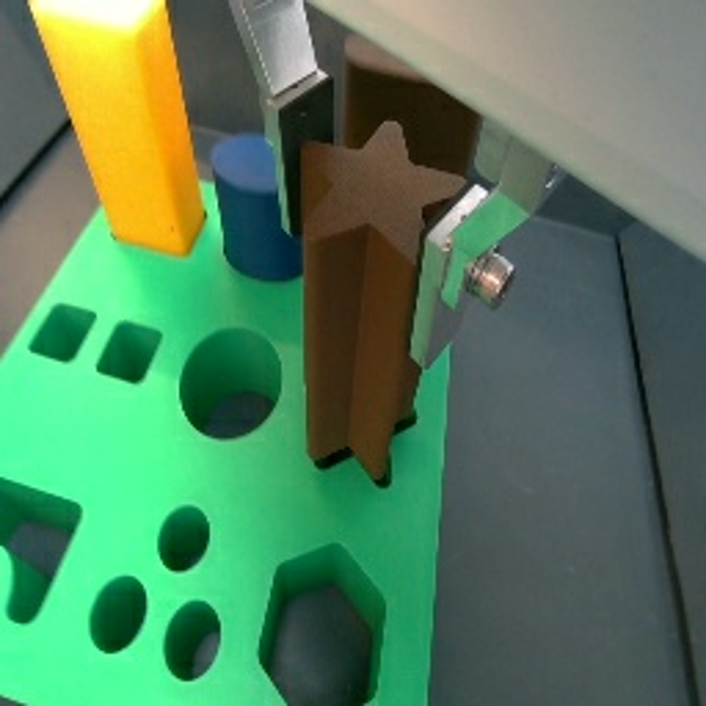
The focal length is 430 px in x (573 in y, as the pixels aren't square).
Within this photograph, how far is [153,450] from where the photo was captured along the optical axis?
20.3 cm

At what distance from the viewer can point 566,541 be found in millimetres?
247

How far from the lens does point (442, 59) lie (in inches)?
3.00

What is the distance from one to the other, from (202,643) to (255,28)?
0.648ft

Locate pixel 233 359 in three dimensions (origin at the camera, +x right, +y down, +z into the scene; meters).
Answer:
(-0.066, 0.003, 0.254)

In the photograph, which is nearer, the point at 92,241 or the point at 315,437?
the point at 315,437

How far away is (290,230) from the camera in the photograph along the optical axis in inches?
6.54

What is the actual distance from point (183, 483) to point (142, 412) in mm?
38

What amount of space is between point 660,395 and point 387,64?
0.807 feet

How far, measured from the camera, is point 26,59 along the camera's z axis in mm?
372

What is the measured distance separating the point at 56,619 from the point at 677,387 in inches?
13.92

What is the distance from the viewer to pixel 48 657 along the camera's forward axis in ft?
0.534

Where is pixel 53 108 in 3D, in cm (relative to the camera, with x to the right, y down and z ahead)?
(-25.9, -16.3, 38.0)

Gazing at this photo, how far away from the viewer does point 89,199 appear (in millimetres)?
348

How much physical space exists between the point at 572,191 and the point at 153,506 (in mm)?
357

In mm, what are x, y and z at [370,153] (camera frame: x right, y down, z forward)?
(9, -51, 145)

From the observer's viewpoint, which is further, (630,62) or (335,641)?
(335,641)

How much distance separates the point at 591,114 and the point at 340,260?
7.9cm

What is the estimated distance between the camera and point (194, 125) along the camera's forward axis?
1.320 feet

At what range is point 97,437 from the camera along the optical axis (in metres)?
0.204

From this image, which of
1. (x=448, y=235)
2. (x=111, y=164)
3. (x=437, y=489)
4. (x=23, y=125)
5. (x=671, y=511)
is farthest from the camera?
(x=23, y=125)

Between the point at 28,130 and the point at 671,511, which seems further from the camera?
the point at 28,130

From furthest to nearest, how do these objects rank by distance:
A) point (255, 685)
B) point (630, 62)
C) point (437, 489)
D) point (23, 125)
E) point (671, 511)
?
point (23, 125) > point (671, 511) > point (437, 489) > point (255, 685) > point (630, 62)
